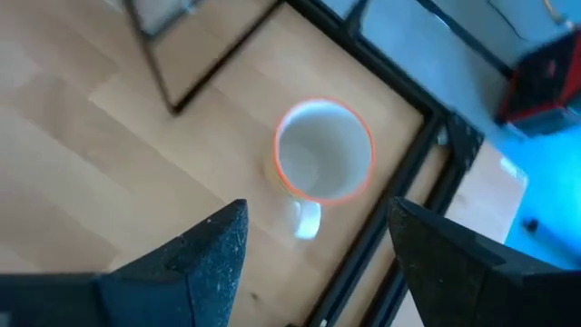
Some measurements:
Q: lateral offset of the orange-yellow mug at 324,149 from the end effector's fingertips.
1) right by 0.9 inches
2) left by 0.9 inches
1
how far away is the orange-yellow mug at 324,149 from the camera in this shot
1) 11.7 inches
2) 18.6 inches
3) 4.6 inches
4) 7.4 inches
1
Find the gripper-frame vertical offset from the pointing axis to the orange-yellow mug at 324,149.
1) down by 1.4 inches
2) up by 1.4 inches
1
